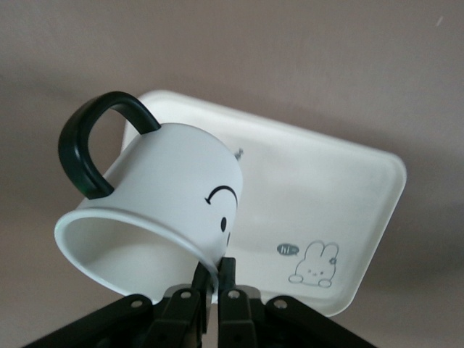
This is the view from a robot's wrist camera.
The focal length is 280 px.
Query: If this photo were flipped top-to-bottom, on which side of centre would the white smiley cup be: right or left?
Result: Left
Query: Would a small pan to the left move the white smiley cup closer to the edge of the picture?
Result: No
